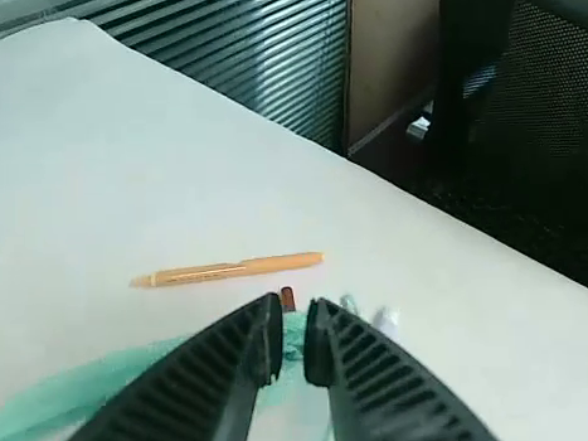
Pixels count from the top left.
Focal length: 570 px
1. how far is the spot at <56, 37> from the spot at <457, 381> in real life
23 inches
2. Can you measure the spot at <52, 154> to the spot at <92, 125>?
2 inches
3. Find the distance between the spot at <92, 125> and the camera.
22 inches
